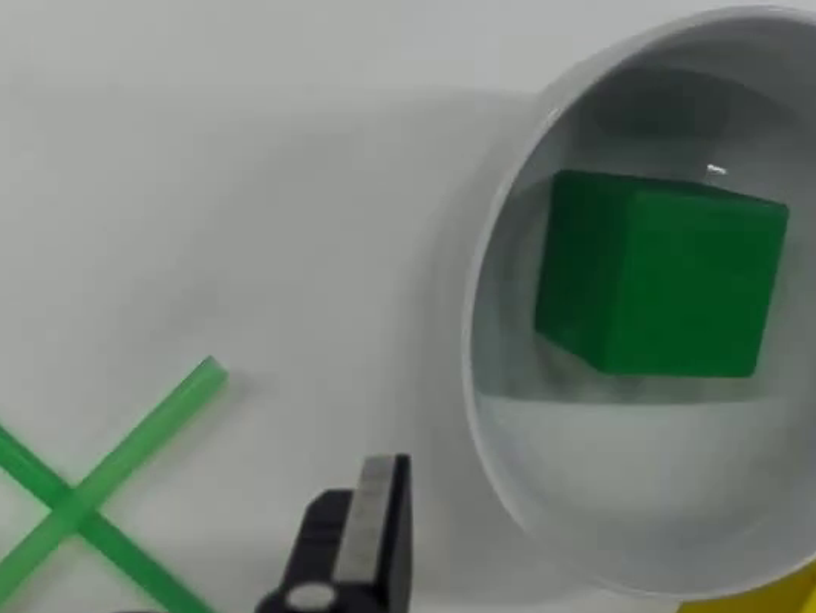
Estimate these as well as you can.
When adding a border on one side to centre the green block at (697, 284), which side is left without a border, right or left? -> Left.
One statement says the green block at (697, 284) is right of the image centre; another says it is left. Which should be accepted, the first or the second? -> The first.
